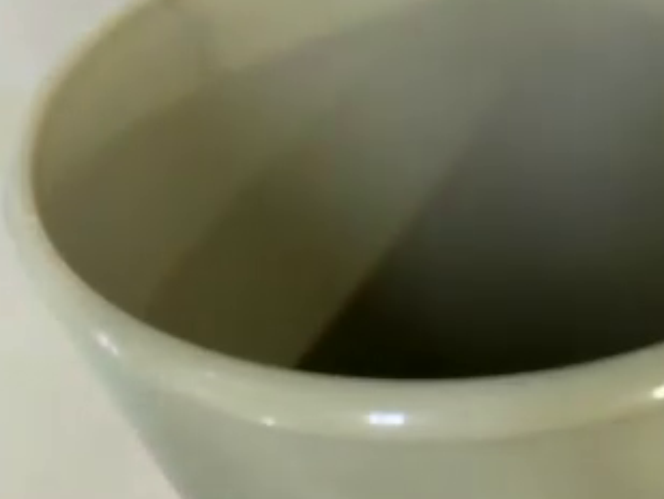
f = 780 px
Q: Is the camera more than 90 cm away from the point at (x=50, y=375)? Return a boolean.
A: False
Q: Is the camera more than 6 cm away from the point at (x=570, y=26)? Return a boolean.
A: True
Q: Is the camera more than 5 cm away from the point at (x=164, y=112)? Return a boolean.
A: True
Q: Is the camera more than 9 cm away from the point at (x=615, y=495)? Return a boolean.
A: False
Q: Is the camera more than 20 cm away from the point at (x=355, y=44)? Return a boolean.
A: False
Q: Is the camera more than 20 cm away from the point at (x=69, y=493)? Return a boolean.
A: True
